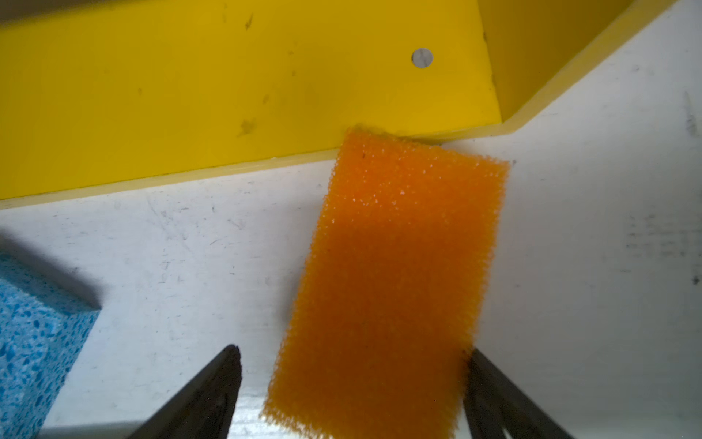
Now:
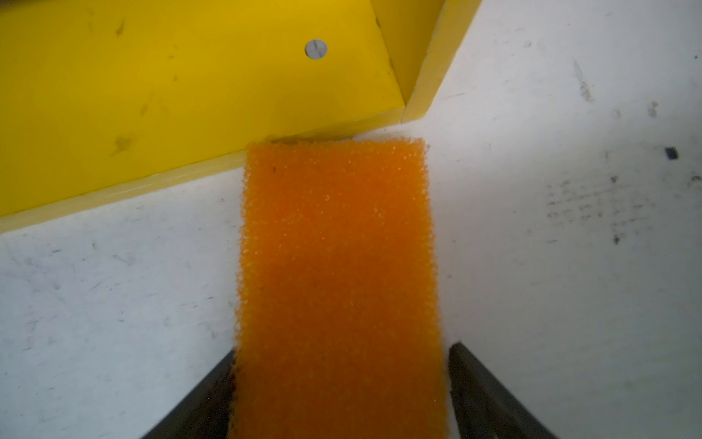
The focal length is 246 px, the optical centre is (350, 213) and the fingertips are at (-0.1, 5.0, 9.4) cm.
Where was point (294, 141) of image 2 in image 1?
[386, 135]
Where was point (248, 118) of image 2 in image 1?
[353, 116]
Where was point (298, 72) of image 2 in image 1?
[403, 79]
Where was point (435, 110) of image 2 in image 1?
[527, 128]
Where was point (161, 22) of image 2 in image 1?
[284, 20]
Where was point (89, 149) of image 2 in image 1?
[220, 129]
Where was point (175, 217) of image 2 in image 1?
[279, 195]
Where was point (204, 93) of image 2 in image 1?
[317, 89]
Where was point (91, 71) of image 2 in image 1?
[224, 60]
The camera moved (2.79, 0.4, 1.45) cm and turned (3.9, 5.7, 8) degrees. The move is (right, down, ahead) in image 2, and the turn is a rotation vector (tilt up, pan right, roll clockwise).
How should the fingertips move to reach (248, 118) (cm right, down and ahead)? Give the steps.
Same point in image 1: (353, 116)
Lens distortion: small
Corrected for the turn = (353, 116) rotated by (-3.9, -5.7, -8) degrees = (317, 136)
Parallax in x = 317 − 248 = 69 px
Pixels from centre = 317 − 350 = -33 px
Depth = (focal length × move right − pixels from centre × move ahead) / parallax = (246 × 2.79 − (-33) × 1.45) / 69 = (686.34 − (-47.85)) / 69 = 734.19 / 69 = 10.6 cm
Right of the camera ≈ -4.4 cm
Down from the camera ≈ -3.9 cm
Offset = (right, down, depth) − fingertips = (-4.4, -3.9, 10.6) − (-0.1, 5.0, 9.4) = (-4.3, -8.9, 1.2) cm
Between the fingers? no
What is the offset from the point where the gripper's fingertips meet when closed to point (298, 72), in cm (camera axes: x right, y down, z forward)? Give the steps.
Same point in image 1: (403, 79)
Lens distortion: small
Corrected for the turn = (403, 79) rotated by (-3.9, -5.7, -8) degrees = (360, 97)
Parallax in x = 360 − 298 = 62 px
Pixels from centre = 360 − 350 = 10 px
Depth = (focal length × move right − pixels from centre × move ahead) / parallax = (246 × 2.79 − 10 × 1.45) / 62 = (686.34 − 14.5) / 62 = 671.84 / 62 = 10.8 cm
Right of the camera ≈ -2.3 cm
Down from the camera ≈ -5.8 cm
Offset = (right, down, depth) − fingertips = (-2.3, -5.8, 10.8) − (-0.1, 5.0, 9.4) = (-2.2, -10.8, 1.4) cm
Between the fingers? no
